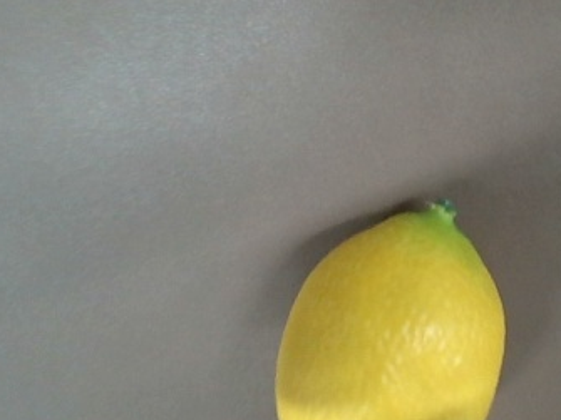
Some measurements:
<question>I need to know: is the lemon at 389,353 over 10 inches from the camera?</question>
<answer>nope</answer>
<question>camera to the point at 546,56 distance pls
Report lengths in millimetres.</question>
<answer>191</answer>
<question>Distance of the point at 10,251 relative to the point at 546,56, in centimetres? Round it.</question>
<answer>19</answer>
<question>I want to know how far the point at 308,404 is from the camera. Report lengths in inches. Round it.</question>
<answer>7</answer>
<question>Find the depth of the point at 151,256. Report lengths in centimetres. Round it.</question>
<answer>24</answer>
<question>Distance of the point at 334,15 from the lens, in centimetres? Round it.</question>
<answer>20</answer>
